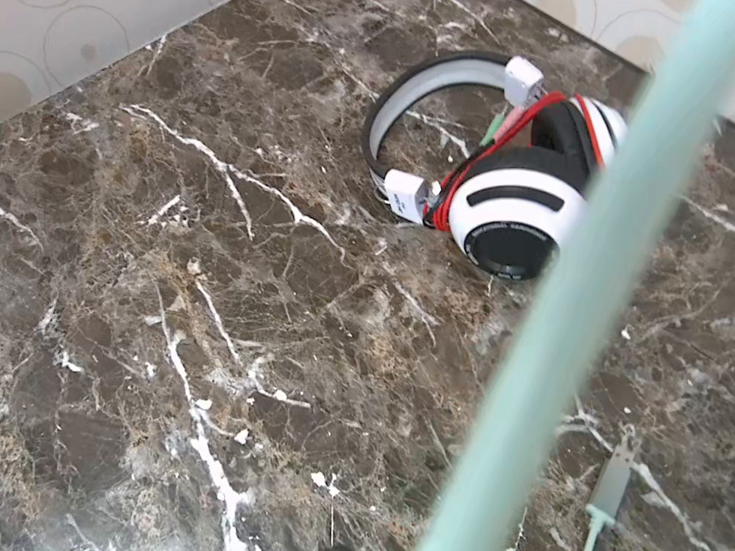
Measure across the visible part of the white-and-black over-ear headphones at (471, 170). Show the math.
Real size ≈ 15.6 cm
Opposite edges: (439, 229), (531, 65)
Apparent size = √((531 − 439)² + (229 − 65)²) = 188 px
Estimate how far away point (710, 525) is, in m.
0.318
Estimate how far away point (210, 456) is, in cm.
36.1
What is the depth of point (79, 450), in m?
0.372
